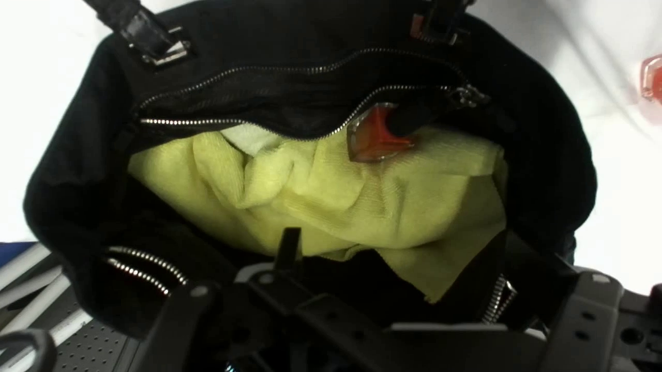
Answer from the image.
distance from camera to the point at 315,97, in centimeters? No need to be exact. 22 centimeters.
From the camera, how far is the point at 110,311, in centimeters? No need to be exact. 18 centimeters.
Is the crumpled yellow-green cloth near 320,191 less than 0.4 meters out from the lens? Yep.
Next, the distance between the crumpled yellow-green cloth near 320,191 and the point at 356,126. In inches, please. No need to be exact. 2 inches.
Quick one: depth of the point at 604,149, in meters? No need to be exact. 0.29 meters.
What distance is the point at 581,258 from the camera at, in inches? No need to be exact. 13 inches.
